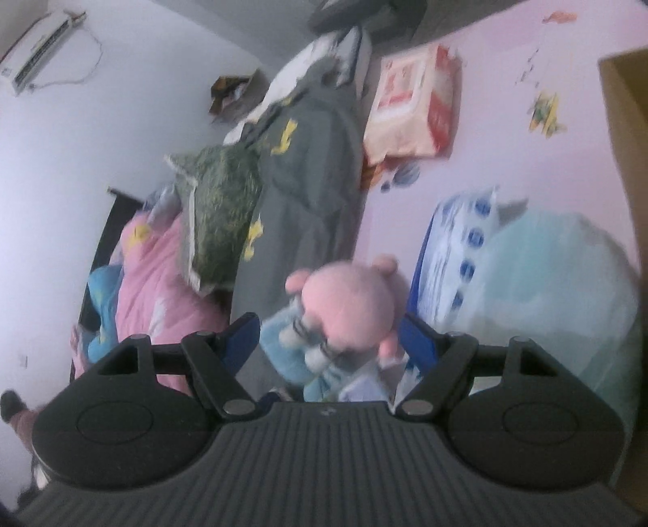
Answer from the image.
the point at (483,393) depth (mm) ... 58
the point at (306,140) depth (mm) ... 464
the point at (156,62) depth (mm) ... 2045
